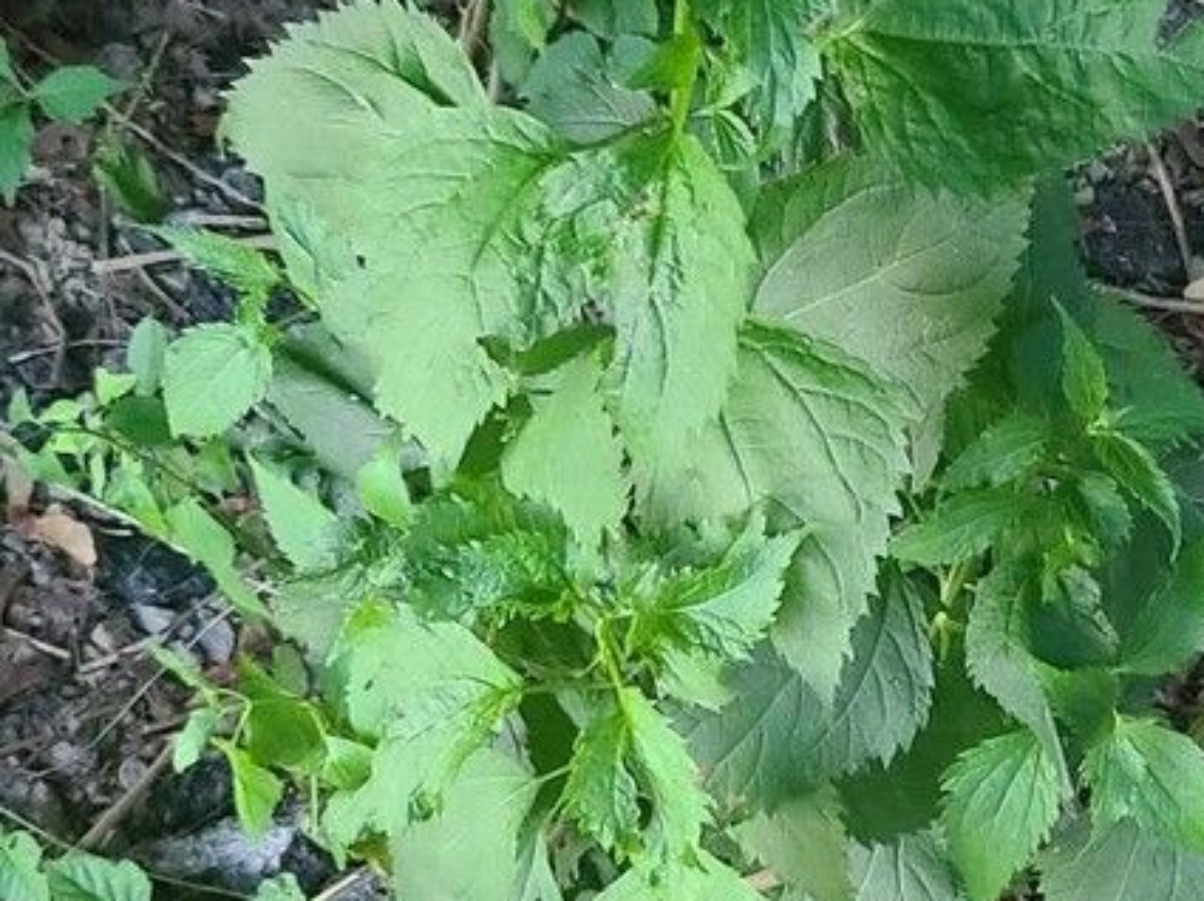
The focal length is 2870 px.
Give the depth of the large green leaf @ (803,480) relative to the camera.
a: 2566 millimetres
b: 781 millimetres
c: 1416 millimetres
b

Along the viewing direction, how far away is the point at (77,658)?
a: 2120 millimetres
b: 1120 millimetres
b

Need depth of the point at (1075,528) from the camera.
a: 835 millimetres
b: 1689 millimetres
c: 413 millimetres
a

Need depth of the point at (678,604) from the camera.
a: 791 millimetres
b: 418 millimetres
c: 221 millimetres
a

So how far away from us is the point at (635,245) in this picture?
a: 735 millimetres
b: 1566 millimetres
a

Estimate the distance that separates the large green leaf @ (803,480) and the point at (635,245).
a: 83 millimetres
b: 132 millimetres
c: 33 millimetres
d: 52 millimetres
a

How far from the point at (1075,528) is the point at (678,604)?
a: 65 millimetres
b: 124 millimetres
b

